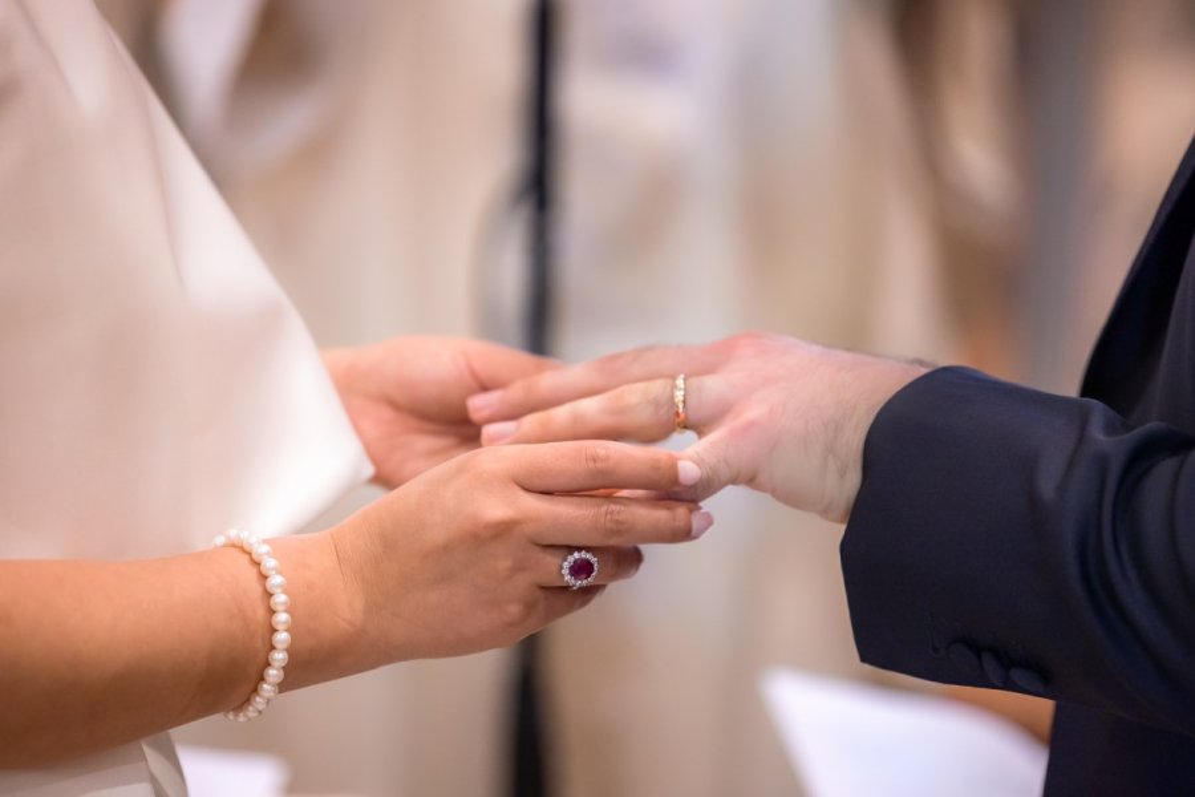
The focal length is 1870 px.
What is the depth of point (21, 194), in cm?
64.2
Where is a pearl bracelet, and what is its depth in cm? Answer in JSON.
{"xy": [275, 622], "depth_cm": 66.2}
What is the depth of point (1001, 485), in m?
0.635
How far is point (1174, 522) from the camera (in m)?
0.605
